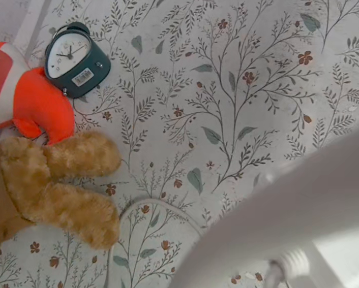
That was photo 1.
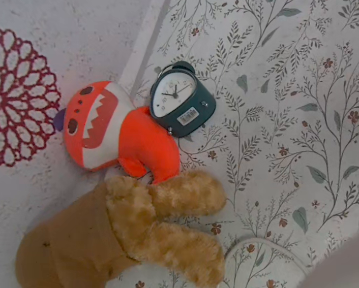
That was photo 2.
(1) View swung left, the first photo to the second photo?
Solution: Yes.
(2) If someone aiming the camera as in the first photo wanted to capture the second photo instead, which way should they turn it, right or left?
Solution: Left.
